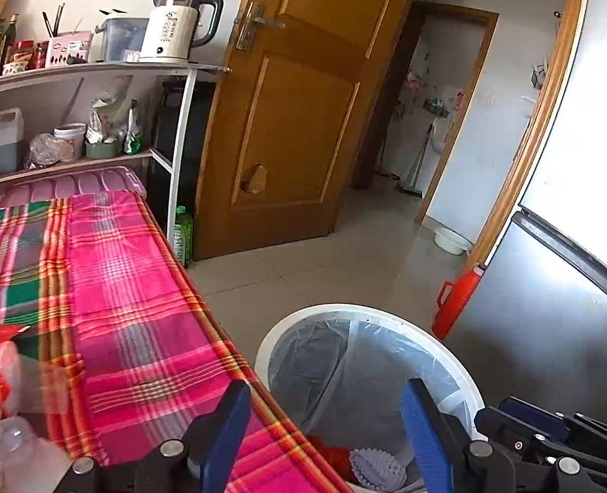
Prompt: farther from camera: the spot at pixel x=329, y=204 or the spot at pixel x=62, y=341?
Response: The spot at pixel x=329, y=204

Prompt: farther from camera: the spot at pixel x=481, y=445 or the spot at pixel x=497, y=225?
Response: The spot at pixel x=497, y=225

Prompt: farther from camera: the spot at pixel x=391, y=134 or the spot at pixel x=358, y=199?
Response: The spot at pixel x=391, y=134

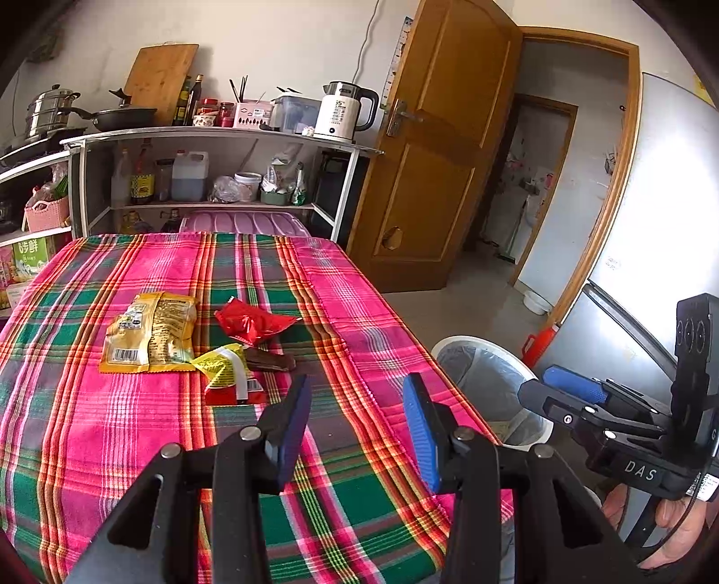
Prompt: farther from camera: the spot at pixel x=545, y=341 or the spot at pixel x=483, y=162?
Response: The spot at pixel x=483, y=162

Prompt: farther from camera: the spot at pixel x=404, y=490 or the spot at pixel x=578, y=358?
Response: The spot at pixel x=578, y=358

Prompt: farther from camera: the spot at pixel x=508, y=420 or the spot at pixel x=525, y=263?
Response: The spot at pixel x=525, y=263

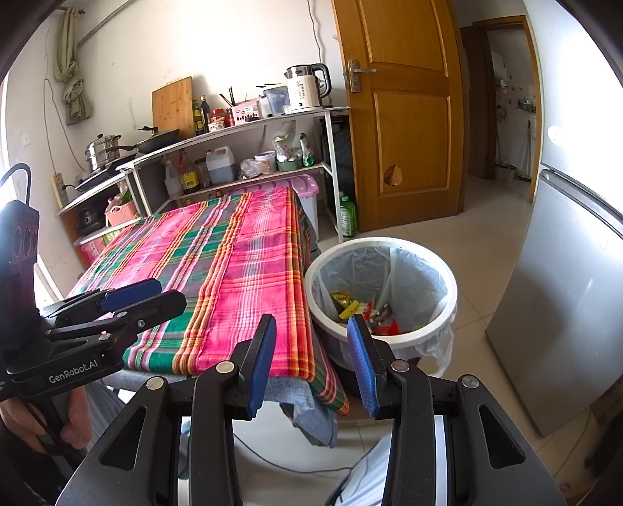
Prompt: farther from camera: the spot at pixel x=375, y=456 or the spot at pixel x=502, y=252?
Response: The spot at pixel x=502, y=252

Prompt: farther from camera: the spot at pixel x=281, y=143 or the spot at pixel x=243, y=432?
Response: The spot at pixel x=281, y=143

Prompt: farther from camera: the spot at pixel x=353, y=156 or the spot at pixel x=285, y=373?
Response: The spot at pixel x=353, y=156

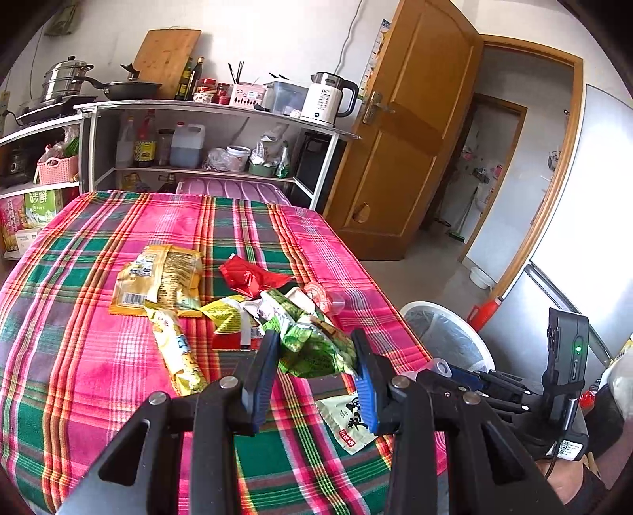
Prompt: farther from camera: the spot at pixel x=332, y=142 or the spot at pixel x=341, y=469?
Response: The spot at pixel x=332, y=142

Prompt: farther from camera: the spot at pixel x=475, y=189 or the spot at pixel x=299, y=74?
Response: The spot at pixel x=475, y=189

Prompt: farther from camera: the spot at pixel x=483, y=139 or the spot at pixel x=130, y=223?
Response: The spot at pixel x=483, y=139

